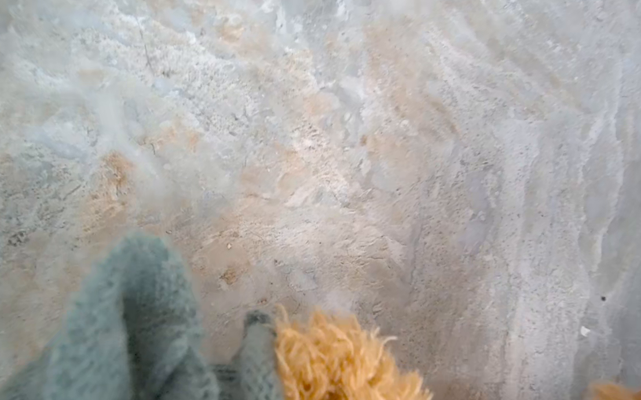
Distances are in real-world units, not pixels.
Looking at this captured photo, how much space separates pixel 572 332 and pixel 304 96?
0.666ft

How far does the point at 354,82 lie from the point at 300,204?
6.7 centimetres

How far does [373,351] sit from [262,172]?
0.371ft

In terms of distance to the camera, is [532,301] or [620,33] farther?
[620,33]

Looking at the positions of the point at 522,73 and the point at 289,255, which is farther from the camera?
the point at 522,73

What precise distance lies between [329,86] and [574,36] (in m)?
0.173

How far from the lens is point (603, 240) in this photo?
0.826 ft

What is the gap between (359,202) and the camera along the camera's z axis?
200 mm

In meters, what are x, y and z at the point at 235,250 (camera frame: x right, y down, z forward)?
(-0.039, 0.022, 0.174)

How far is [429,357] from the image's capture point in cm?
19.7

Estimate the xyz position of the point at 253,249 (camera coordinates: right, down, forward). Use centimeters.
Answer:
(-3.1, 2.2, 17.7)

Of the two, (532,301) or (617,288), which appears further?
(617,288)

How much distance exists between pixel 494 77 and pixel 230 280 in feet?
0.613

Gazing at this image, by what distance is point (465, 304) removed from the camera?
0.210m

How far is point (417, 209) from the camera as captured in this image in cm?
21.1

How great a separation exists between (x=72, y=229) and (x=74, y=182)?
1.8 centimetres

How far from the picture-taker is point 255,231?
0.179m

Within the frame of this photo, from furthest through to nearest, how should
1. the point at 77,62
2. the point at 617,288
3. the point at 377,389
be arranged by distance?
the point at 617,288, the point at 77,62, the point at 377,389

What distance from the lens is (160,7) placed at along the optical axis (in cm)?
18.5

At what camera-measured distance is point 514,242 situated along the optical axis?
228 mm

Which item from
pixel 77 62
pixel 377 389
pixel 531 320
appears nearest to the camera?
pixel 377 389

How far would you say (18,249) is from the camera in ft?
0.480

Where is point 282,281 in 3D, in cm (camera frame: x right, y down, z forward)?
(-1.9, 3.7, 17.8)
